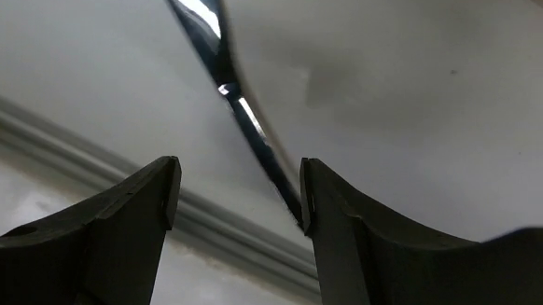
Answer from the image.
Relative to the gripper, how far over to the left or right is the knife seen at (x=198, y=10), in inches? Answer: left by 0.7 inches
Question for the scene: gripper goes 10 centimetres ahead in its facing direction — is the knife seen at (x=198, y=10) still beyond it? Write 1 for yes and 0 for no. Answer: 0
